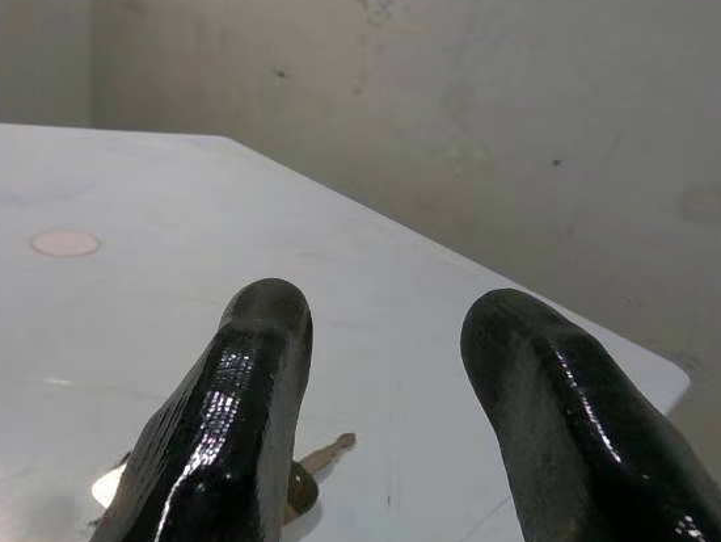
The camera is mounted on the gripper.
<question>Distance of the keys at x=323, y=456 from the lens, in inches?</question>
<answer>It's about 11.5 in away.</answer>
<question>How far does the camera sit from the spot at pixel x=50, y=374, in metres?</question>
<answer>About 0.303 m.</answer>
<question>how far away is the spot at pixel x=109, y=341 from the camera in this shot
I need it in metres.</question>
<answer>Roughly 0.342 m from the viewpoint.</answer>
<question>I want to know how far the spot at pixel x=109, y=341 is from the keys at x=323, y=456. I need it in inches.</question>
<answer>6.3 in or so.</answer>
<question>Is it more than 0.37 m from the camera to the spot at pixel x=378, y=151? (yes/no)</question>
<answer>yes</answer>
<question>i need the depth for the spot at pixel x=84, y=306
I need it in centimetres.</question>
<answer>It's about 37.0 cm away.</answer>
